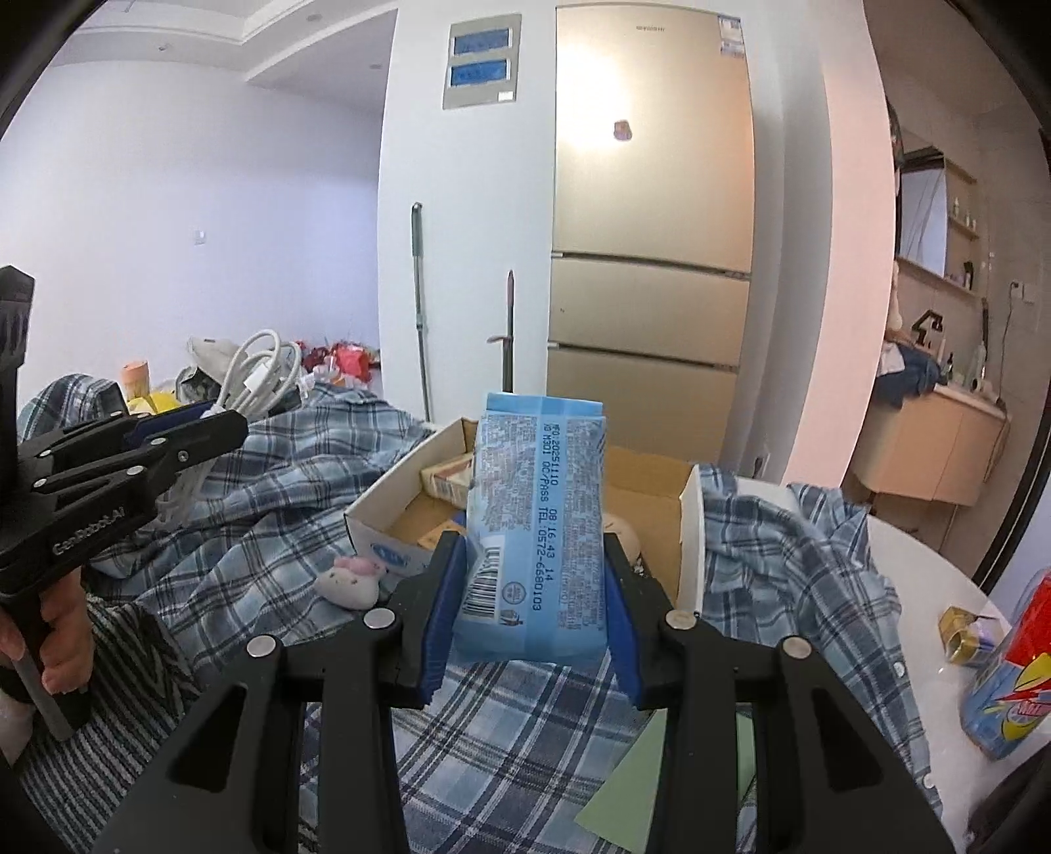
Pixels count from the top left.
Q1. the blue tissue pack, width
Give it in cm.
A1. It measures about 3.7 cm.

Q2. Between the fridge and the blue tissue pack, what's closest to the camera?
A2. It looks like the blue tissue pack is nearer.

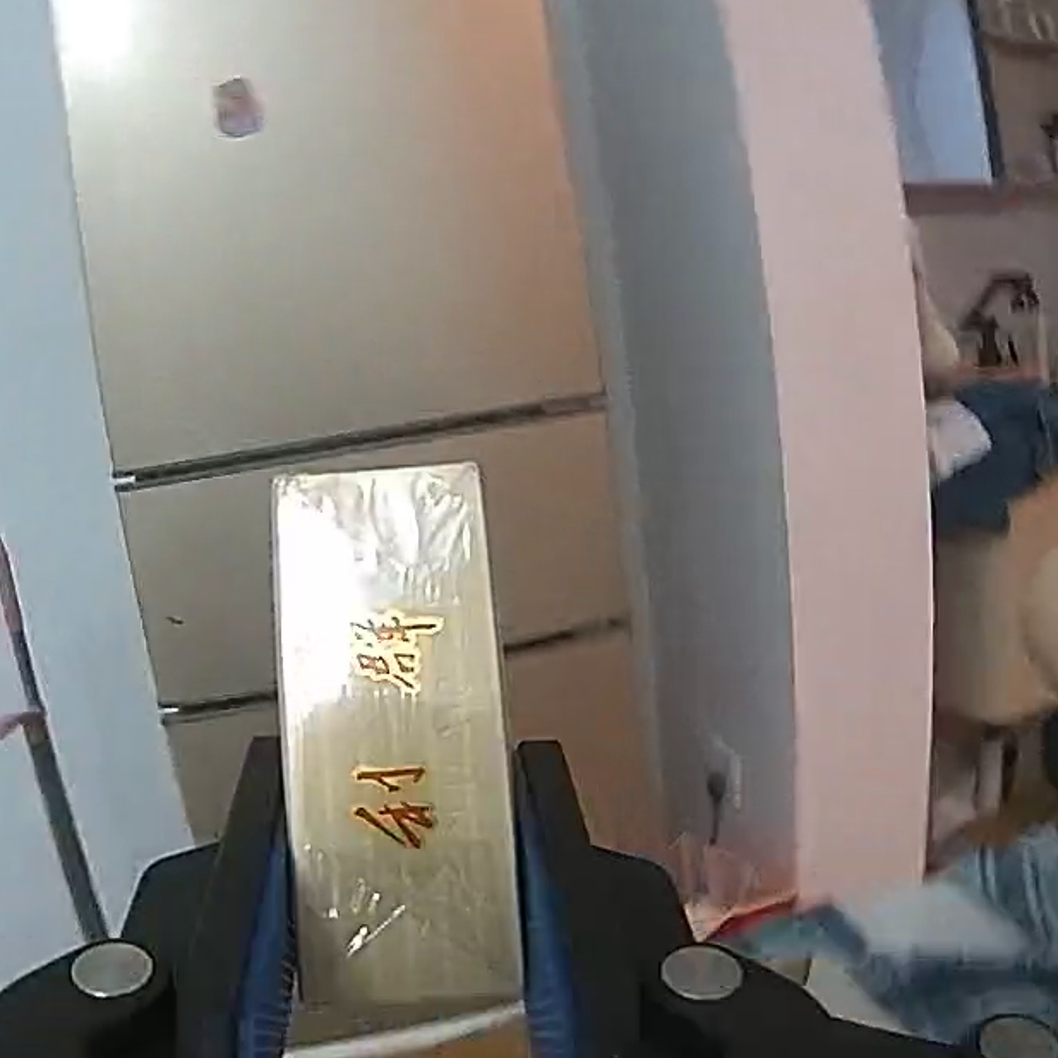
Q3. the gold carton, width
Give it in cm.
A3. It measures about 2.2 cm.

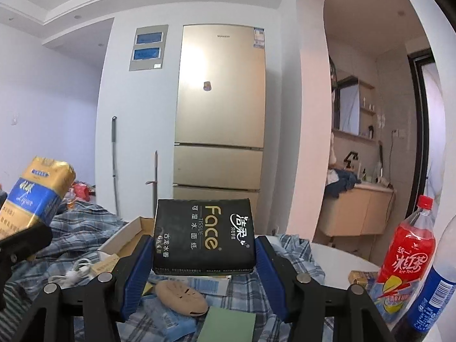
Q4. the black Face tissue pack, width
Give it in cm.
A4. It measures about 6.0 cm.

